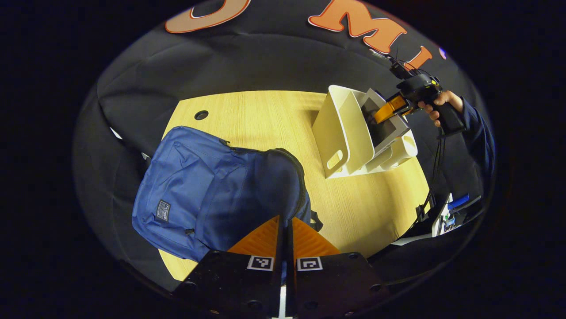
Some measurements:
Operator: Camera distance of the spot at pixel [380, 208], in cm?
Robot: 40 cm
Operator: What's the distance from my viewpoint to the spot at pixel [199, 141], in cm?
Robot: 27 cm
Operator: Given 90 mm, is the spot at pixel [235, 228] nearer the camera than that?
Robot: nope
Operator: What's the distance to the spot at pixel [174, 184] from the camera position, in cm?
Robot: 22 cm
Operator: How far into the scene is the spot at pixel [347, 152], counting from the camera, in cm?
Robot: 30 cm
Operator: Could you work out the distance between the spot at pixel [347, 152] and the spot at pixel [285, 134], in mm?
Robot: 238 mm
